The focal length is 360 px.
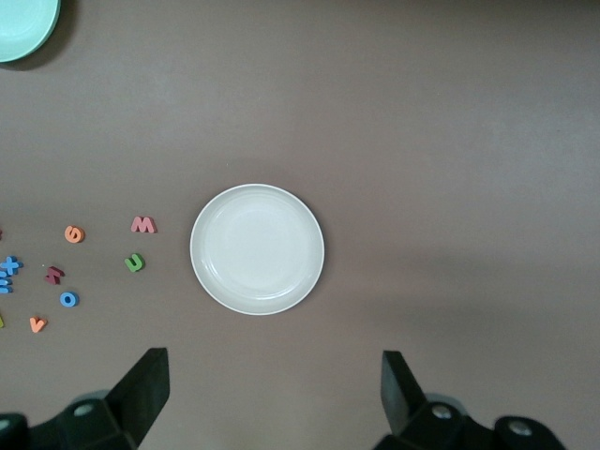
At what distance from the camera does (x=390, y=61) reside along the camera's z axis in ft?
1.662

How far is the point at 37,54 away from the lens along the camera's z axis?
0.523m

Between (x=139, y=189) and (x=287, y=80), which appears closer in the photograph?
(x=287, y=80)

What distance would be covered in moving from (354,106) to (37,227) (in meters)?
0.524

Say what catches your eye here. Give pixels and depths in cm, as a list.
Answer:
- beige plate (257, 248): 55.6 cm

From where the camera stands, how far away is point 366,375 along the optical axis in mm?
589

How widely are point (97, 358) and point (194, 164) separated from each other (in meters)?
0.369

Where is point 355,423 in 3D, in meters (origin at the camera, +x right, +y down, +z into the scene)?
(0.090, 0.331, 0.606)

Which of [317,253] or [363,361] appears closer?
[317,253]

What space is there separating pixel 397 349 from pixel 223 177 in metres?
0.383

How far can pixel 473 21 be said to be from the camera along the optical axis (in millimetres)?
494

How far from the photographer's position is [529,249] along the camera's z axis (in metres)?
0.544

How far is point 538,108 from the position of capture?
1.673ft

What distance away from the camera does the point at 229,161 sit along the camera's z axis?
539 millimetres

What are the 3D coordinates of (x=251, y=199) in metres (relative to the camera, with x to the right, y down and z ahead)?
(-0.075, -0.040, 0.538)

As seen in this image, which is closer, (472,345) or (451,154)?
(451,154)

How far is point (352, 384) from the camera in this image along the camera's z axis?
0.593 m

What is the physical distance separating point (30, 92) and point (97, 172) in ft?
0.487
